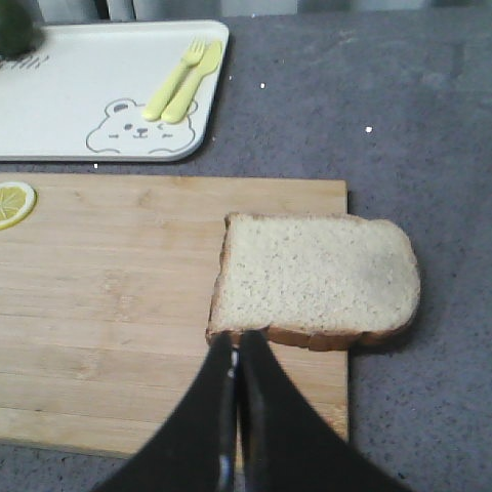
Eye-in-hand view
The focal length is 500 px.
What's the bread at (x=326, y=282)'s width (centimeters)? 13.7
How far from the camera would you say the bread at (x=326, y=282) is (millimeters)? 344
